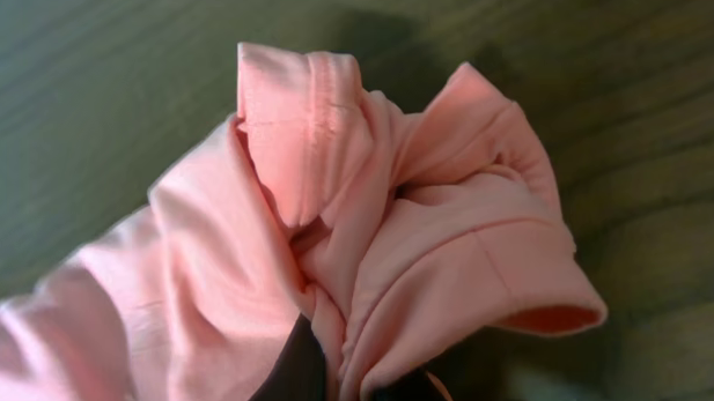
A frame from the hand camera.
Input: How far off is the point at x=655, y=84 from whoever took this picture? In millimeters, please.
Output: Estimated at 105 millimeters.
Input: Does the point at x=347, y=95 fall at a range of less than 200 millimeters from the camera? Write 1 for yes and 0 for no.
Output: 1
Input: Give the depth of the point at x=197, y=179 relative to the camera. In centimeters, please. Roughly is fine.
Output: I'd say 11 centimeters.
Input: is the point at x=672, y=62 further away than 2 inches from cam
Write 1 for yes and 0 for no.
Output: 1
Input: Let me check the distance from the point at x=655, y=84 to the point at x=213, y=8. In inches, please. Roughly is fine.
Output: It comes to 7 inches.
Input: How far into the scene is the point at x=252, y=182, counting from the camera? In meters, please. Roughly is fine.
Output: About 0.10 meters.
